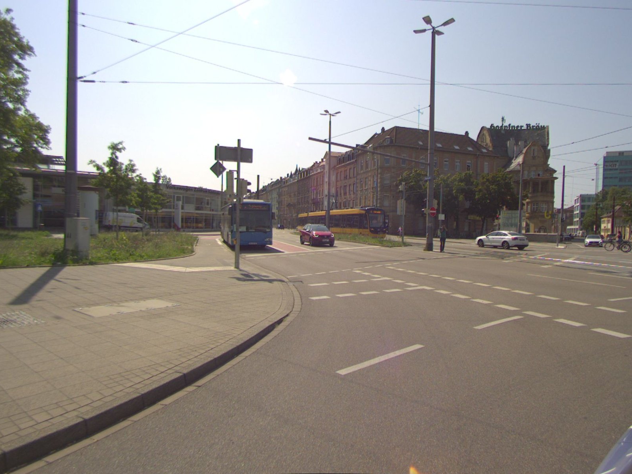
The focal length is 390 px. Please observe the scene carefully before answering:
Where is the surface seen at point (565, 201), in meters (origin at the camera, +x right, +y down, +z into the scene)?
(43.96, -6.03, 67.57)

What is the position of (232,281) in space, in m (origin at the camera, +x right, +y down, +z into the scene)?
(-2.22, 1.14, 10.54)

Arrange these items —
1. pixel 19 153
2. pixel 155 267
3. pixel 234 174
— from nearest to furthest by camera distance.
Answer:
pixel 155 267
pixel 234 174
pixel 19 153

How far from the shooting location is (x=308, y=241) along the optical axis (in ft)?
104

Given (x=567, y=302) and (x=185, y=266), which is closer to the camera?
(x=567, y=302)

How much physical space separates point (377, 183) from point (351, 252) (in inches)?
1942

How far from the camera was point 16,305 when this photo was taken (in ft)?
22.5

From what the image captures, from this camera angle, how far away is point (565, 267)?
15.1 meters

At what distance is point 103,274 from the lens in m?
10.8

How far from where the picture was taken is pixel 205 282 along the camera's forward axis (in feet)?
33.6

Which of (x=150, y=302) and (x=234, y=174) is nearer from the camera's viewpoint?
(x=150, y=302)

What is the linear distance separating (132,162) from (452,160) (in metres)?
62.7

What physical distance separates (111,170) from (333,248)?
43.5 feet

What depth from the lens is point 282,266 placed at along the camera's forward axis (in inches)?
602

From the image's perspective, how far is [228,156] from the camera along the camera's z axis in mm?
14271

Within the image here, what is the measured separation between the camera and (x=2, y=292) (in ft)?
25.8

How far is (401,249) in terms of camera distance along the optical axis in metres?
24.0

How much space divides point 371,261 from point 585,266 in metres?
8.97

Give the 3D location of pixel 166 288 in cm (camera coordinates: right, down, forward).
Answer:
(-343, 113, 912)

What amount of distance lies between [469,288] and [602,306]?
2.85 meters

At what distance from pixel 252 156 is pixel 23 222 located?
49.7 meters

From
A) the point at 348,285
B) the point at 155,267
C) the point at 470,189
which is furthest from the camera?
the point at 470,189

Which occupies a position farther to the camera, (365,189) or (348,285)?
(365,189)
